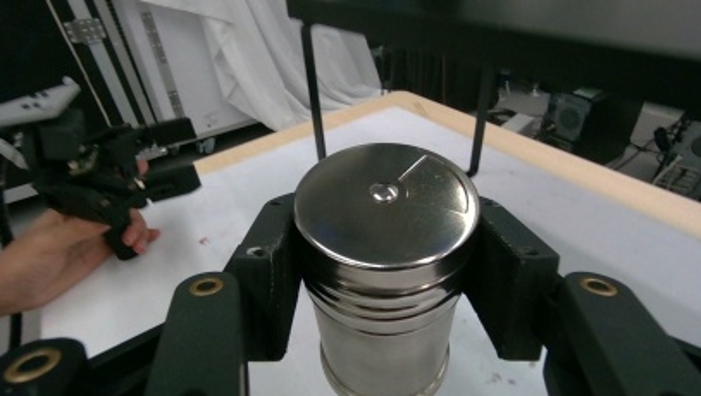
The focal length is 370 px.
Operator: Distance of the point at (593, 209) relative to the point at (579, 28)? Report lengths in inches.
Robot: Approx. 12.3 in.
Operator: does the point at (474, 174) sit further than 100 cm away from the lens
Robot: No.
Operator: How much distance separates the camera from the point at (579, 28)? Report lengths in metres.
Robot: Approx. 0.120 m.
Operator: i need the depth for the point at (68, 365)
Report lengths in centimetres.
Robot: Approx. 5.2 cm.
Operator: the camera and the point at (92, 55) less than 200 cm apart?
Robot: Yes.
